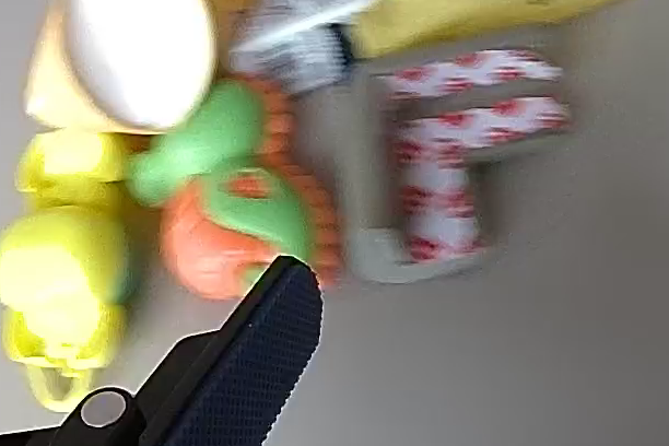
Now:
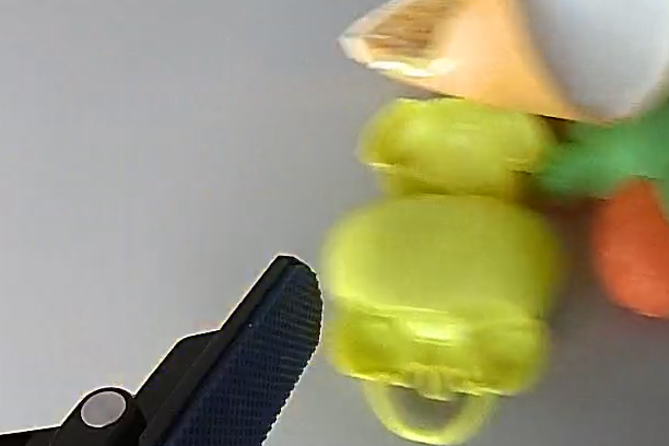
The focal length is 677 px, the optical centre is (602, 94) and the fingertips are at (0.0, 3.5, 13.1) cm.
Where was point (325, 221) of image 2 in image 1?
out of view
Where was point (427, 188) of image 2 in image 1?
[53, 204]
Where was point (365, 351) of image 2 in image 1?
[22, 340]
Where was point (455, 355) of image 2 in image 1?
[62, 338]
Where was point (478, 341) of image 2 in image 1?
[75, 325]
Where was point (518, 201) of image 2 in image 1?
[108, 207]
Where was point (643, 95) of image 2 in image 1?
[182, 102]
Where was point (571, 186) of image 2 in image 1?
[152, 188]
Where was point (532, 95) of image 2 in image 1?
[90, 117]
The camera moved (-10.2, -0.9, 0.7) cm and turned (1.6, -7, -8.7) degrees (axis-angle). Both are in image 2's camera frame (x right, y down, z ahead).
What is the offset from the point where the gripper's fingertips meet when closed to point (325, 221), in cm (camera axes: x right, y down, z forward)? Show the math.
Same point in image 1: out of view, so can't triangulate
Estimated depth ≈ 17.2 cm
Right of the camera ≈ -7.6 cm
Down from the camera ≈ 3.5 cm
Offset = (right, down, depth) − fingertips = (-7.6, 3.5, 17.2) − (0.0, 3.5, 13.1) = (-7.6, 0.0, 4.1) cm
If I closed now, would that point be between the fingertips? no
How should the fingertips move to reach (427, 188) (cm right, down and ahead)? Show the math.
Same point in image 1: (53, 204)
Lens distortion: too large to triangulate
Estimated depth ≈ 15.8 cm
Right of the camera ≈ -4.2 cm
Down from the camera ≈ 2.3 cm
Offset = (right, down, depth) − fingertips = (-4.2, 2.3, 15.8) − (0.0, 3.5, 13.1) = (-4.2, -1.2, 2.7) cm
If I closed now, would that point be between the fingertips? no
